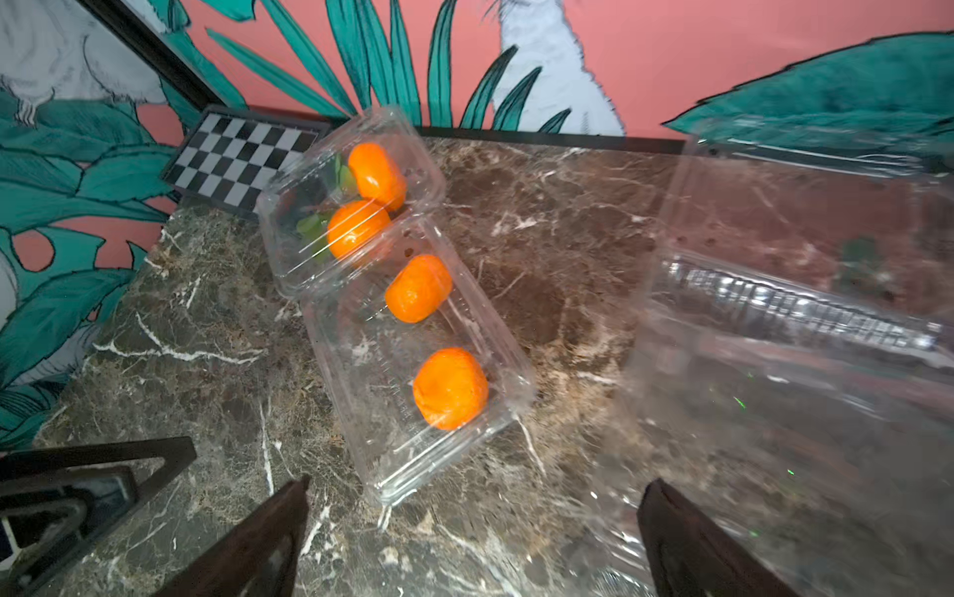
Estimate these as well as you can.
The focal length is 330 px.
[request] In order to align with the small round oranges, should the arm translate left or right? Format: JSON
[reply] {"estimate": "left"}
